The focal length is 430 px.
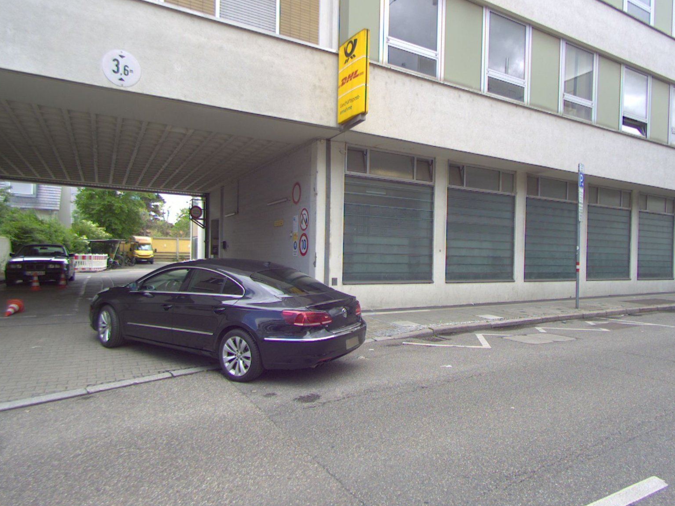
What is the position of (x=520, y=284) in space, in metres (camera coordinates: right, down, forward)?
(5.98, 0.99, 14.00)

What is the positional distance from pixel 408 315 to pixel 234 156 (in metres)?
7.24

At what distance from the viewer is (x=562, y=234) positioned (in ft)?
49.6

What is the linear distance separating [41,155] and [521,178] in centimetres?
1505

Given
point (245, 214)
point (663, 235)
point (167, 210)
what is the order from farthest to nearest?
point (167, 210) > point (663, 235) > point (245, 214)

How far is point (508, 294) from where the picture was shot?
45.0 ft

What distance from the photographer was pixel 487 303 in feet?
40.5

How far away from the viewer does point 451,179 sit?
12.7 m

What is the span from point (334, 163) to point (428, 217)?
10.8 ft

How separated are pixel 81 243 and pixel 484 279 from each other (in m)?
30.1

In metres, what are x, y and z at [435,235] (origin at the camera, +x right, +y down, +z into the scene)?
(2.79, -0.47, 12.23)

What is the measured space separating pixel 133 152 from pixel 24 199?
1345 inches

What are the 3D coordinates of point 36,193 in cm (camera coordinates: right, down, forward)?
(-2762, -520, 3981)

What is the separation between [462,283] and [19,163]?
50.6 feet

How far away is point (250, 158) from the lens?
13.5 meters

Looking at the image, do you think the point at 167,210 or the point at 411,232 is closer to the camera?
the point at 411,232

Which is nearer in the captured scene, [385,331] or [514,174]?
[385,331]

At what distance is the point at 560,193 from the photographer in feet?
52.2

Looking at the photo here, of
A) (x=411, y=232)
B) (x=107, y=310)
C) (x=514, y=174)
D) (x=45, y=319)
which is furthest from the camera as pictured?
(x=514, y=174)

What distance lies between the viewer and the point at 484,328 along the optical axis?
931cm

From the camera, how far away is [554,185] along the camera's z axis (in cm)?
1491

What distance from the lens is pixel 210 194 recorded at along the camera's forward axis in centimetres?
1991

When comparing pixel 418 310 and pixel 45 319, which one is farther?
pixel 418 310
